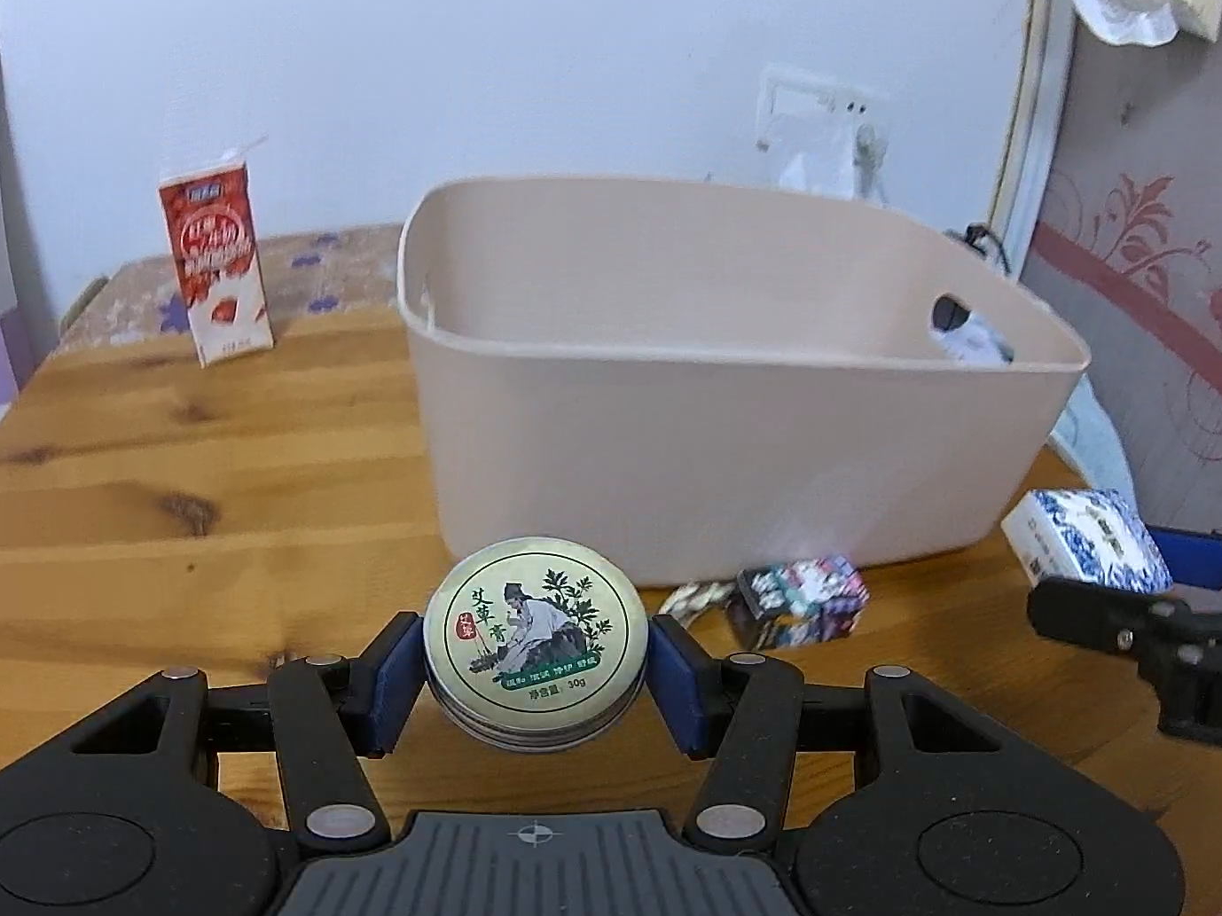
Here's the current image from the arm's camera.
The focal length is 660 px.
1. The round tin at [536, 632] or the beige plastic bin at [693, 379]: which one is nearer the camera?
the round tin
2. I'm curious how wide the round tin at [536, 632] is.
around 4.6 centimeters
